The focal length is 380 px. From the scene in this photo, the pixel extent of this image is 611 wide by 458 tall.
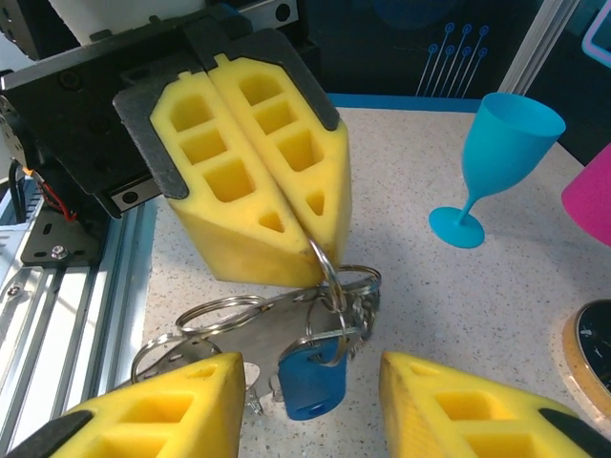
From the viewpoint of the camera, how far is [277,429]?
292 mm

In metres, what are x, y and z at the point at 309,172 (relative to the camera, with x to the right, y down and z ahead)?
(0.001, -0.015, 0.093)

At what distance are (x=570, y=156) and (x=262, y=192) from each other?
77.4 centimetres

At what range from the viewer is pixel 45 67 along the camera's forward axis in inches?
4.03

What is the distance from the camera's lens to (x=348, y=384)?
0.325 meters

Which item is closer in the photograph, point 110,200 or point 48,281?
point 110,200

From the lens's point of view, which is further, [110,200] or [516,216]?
[516,216]

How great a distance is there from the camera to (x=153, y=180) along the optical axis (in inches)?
5.67

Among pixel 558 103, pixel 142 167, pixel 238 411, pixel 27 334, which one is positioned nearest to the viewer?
pixel 238 411

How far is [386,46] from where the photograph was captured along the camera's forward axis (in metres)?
0.690

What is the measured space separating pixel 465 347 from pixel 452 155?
0.359 meters

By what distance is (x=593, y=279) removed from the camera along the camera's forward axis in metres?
0.459

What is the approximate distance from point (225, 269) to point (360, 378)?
0.269 metres

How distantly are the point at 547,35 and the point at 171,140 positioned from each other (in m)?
0.859

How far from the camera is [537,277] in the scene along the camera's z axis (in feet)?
1.470

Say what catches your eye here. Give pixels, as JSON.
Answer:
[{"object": "keyring", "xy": [330, 275]}, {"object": "blue-headed key", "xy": [311, 379]}, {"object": "flat silver plate", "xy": [277, 332]}]

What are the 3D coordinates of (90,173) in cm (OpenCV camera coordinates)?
(-7.3, -2.0, 12.5)

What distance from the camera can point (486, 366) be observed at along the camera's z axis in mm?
355
